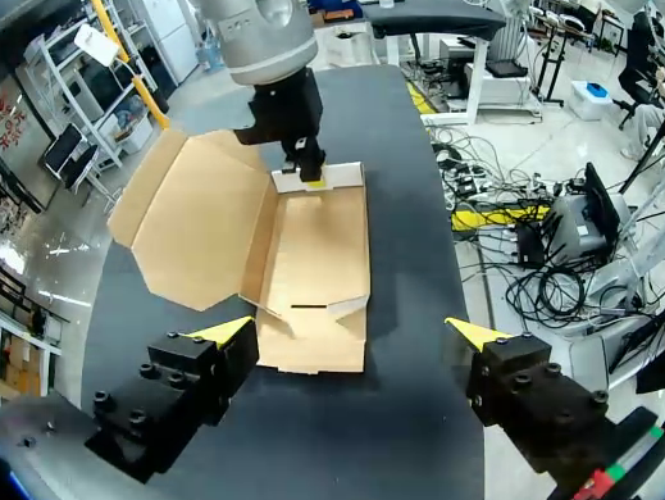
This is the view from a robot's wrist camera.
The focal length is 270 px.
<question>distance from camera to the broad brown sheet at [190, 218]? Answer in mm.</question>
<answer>266 mm.</answer>
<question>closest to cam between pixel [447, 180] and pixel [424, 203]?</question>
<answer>Pixel [424, 203].</answer>
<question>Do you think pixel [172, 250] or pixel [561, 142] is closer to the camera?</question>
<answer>Pixel [172, 250].</answer>
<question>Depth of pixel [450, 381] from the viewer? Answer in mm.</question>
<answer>249 mm.</answer>
